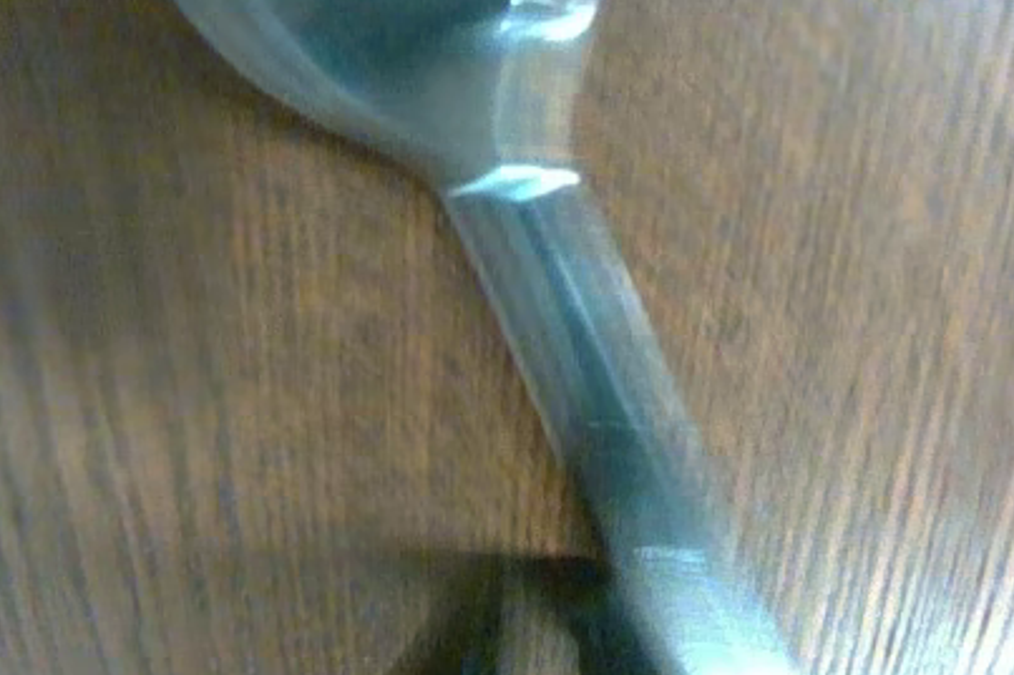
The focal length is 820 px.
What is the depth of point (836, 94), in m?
0.072
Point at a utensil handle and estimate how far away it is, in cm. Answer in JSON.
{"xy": [527, 217], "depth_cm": 7.7}
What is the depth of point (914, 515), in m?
0.089
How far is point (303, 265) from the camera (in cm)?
8.1
